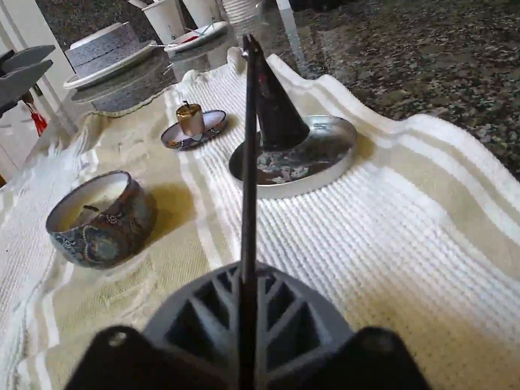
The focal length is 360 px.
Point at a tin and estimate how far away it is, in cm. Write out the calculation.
Pixel: (103, 218)
Opposite edges: (66, 259), (140, 185)
Size in pixels = sqrt((140 - 66)**2 + (259 - 185)**2) = 105 px
Actual size ~ 5.9 cm
Distance = focal length * actual size / size in pixels = 360 * 5.9 / 105 = 20.2 cm
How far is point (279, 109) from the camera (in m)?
0.19
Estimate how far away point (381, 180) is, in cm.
16.9
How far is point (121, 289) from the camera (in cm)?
18.3
